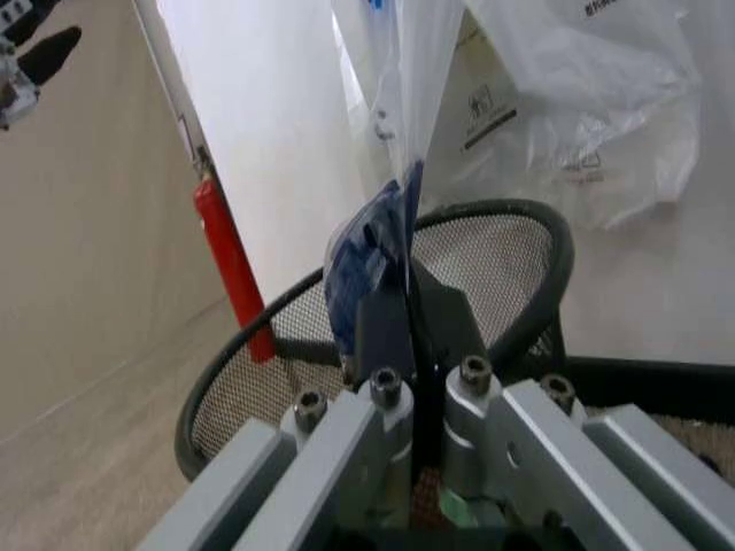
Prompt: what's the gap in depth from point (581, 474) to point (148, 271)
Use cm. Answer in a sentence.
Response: From the camera, point (148, 271) is more distant than point (581, 474) by 183.0 centimeters.

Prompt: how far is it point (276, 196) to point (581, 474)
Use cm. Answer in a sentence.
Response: Measured point to point, point (276, 196) and point (581, 474) are 81.7 centimeters apart.

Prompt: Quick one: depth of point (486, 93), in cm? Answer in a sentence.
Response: Point (486, 93) is at a depth of 41.3 centimeters.

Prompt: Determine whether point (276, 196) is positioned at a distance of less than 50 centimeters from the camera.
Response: no

